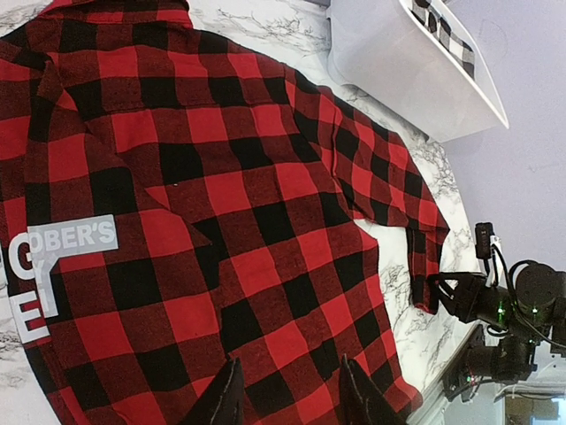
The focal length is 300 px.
Can you tell how far the point at [49, 57] is from the camera? Use a full sentence.

Measured from the camera, the point at [49, 57] is 17.1 cm away.

I'd like the distance from the camera to the point at [231, 90]. Use a full sentence.

The depth at the point at [231, 90] is 30.6 cm.

Straight-line distance, the point at [301, 97] to the point at [231, 90]? Use a full sentence.

distance from the point at [301, 97] to the point at [231, 90] is roughly 10.1 cm

Say whether the point at [305, 108] is located less than 54 cm from the camera that shot this.

Yes

How far from the camera would you say the point at [301, 97] is? Use a full sentence.

In this image, the depth of the point at [301, 97] is roughly 36.7 cm.

What distance separates the point at [49, 57] from the point at [512, 33]? Use a full sentence.

The segment joining the point at [49, 57] and the point at [512, 33] has a length of 77.9 cm.

checking depth order, the point at [119, 176] or the point at [512, 33] nearer the camera? Use a full sentence.

Depth-wise, of the point at [119, 176] and the point at [512, 33], the nearer is the point at [119, 176].

Please report the distance between the lens and the point at [100, 139]. Use a full sentence.

The depth at the point at [100, 139] is 21.9 cm.

